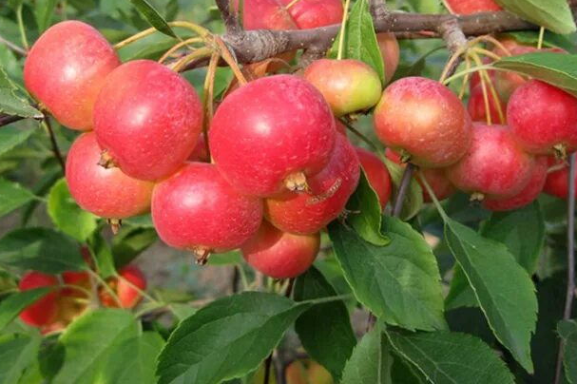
Seen from the camera, the ripe red fruit at <272, 135> lies at a depth of 27.2 centimetres.
Seen from the camera, pixel <412, 247> lies at a depth of 31.6 centimetres.
Along the camera's viewing axis, pixel <68, 46> is 29.6 centimetres out.
Pixel <426, 287> sits 31.4 centimetres from the camera.
Measured from the camera, pixel <195, 223> is 28.7 centimetres away.
The distance from pixel <426, 287> to the ripe red fruit at <272, 135> is 7.5 centimetres.
